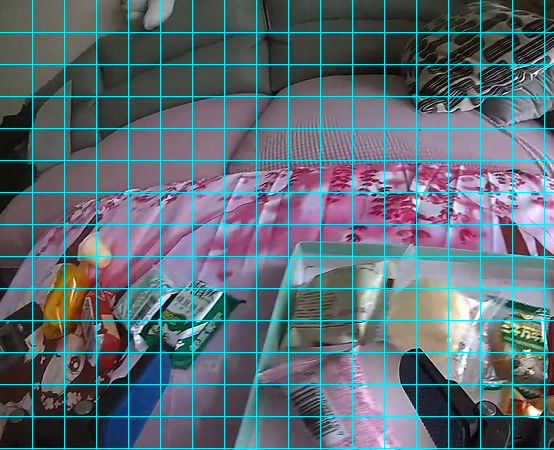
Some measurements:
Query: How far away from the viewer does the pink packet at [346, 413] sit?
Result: Around 12cm.
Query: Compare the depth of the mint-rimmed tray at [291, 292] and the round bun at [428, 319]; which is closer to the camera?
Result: That would be the round bun.
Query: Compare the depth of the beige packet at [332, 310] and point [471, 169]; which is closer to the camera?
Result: The beige packet at [332, 310] is closest.
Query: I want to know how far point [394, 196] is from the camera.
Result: Approximately 29cm.
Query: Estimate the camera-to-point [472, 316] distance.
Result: It's about 14cm away.
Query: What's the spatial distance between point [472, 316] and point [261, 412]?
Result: Roughly 15cm in a straight line.
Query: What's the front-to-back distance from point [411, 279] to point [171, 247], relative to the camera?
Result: That's about 14cm.
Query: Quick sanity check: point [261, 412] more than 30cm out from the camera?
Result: No
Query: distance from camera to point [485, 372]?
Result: Its depth is about 12cm.
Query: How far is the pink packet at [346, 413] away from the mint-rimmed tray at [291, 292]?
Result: Estimated: 11cm.
